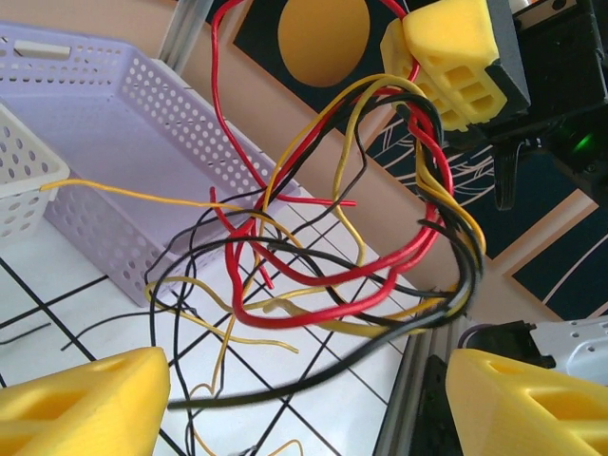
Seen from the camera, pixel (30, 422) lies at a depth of 0.06 metres.
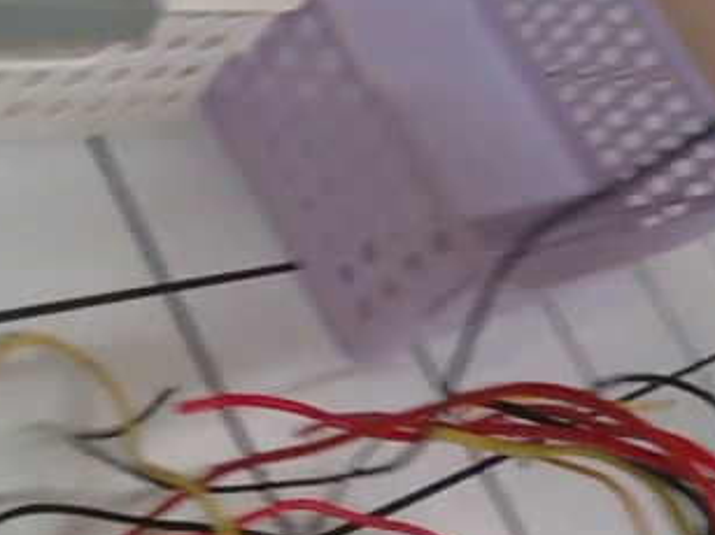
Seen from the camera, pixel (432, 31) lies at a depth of 0.52 metres.
